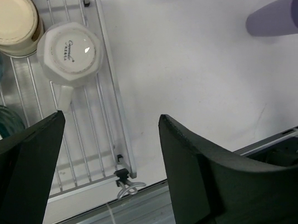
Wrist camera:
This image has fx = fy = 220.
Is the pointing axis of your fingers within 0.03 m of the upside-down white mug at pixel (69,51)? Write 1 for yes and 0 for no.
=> 0
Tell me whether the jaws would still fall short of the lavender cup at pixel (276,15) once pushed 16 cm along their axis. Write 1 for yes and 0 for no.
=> 1
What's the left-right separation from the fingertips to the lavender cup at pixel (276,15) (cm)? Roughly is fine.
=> Estimate: 31 cm right.
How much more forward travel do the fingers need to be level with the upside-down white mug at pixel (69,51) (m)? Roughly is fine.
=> About 0.10 m.
